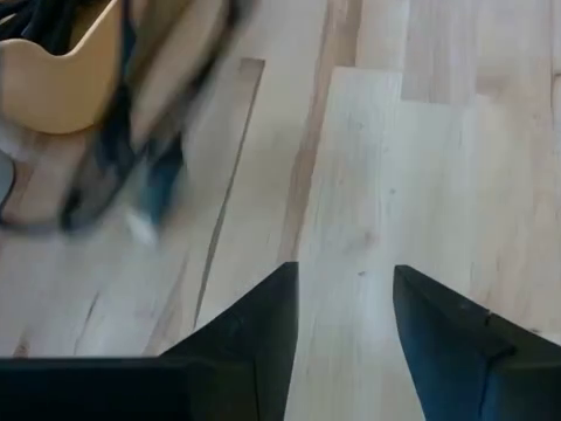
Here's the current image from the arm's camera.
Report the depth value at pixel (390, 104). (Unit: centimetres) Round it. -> about 22 centimetres
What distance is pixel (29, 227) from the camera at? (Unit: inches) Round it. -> about 9 inches
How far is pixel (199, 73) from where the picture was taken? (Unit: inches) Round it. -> about 10 inches
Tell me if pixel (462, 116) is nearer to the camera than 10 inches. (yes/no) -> yes
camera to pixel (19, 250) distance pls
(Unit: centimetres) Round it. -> about 22 centimetres
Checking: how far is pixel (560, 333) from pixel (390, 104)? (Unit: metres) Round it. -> about 0.15 metres
